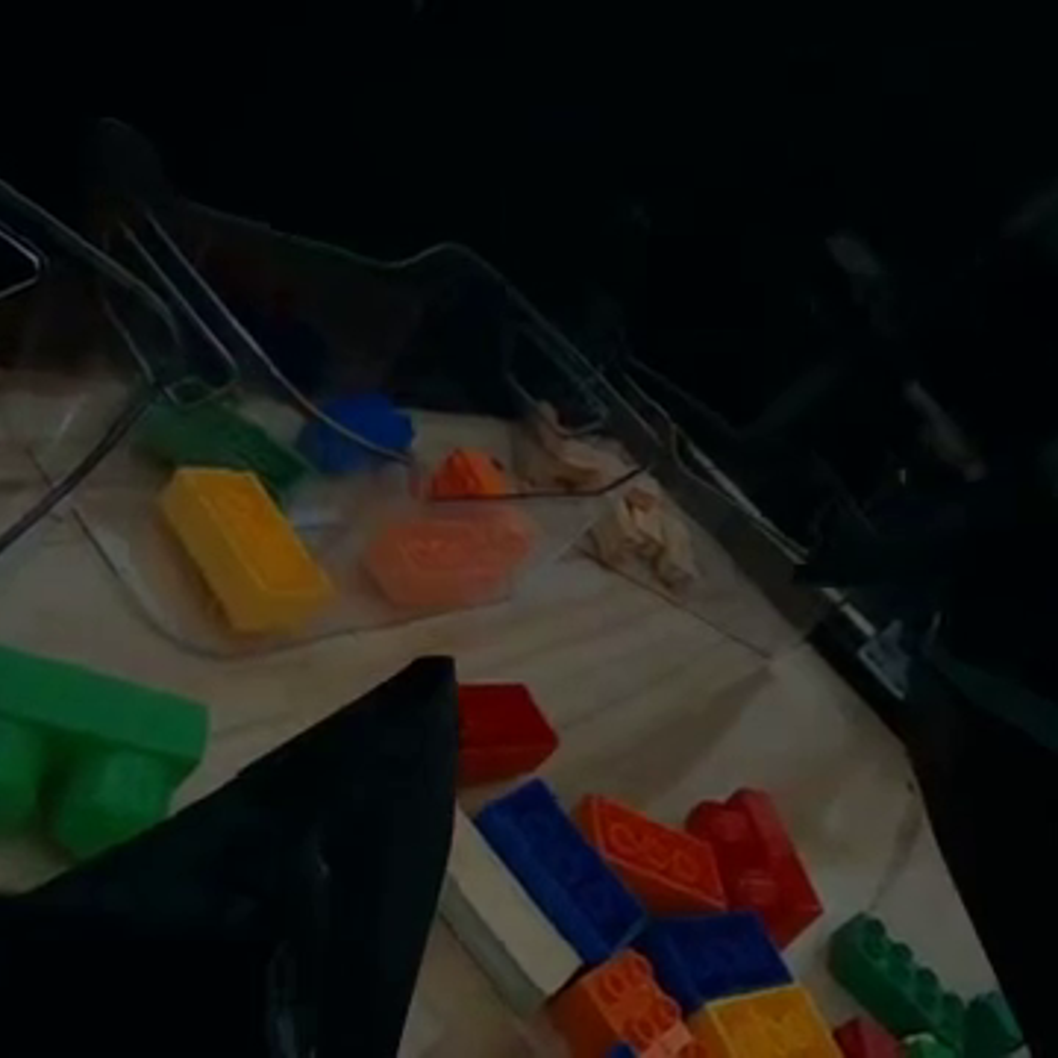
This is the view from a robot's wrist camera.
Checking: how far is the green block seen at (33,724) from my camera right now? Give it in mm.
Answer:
about 243 millimeters
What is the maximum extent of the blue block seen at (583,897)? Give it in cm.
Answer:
about 7 centimeters
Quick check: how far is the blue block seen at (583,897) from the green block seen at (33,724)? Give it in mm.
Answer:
about 184 millimeters
